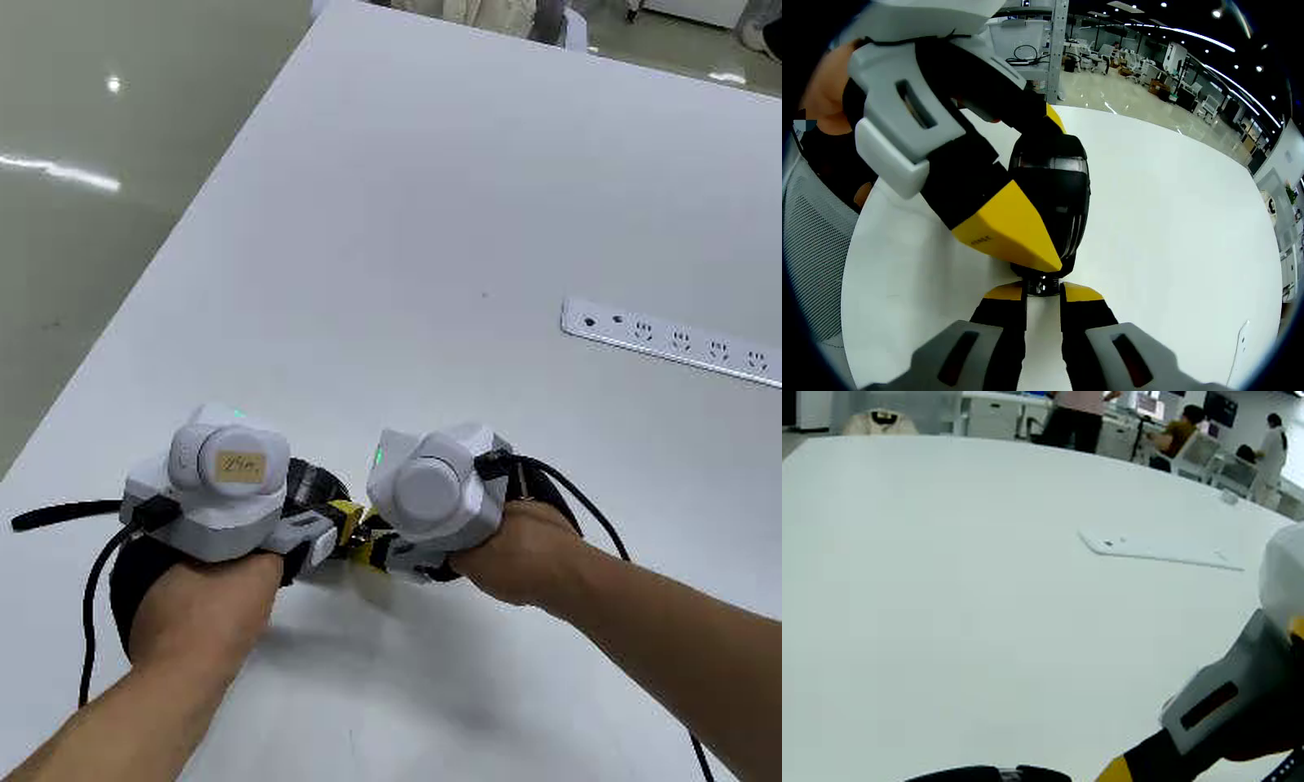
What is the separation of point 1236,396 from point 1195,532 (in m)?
7.087

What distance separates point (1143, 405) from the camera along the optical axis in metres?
4.332

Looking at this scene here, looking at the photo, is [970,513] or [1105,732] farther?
[970,513]

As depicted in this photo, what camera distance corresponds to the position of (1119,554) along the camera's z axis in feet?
1.458

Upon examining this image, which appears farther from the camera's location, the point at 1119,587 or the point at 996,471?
the point at 996,471

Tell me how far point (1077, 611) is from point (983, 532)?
0.155m

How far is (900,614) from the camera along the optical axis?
0.260 m

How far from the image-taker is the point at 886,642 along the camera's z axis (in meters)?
0.234

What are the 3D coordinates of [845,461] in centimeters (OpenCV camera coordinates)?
(-33.6, -23.2, 55.5)

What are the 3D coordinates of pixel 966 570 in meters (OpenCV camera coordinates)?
(-0.070, -0.016, 0.333)

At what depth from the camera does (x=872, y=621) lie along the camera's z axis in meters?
0.247

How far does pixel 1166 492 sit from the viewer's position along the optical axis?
834 millimetres

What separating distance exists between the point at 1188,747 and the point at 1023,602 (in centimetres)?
20.1

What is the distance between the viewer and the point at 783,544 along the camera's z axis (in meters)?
0.306

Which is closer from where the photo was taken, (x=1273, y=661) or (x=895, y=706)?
(x=1273, y=661)

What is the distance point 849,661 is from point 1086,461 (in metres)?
0.798

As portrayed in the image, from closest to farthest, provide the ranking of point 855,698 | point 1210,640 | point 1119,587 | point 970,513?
point 855,698
point 1210,640
point 1119,587
point 970,513

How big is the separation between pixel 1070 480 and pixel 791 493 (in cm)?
48.4

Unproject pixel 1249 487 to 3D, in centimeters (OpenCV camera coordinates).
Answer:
(213.0, -106.7, 327.0)

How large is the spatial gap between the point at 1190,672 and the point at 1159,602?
98mm

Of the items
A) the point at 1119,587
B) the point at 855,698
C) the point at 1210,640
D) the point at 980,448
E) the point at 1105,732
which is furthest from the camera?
the point at 980,448

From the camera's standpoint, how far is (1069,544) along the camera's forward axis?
16.95 inches

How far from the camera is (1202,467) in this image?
10.111 ft
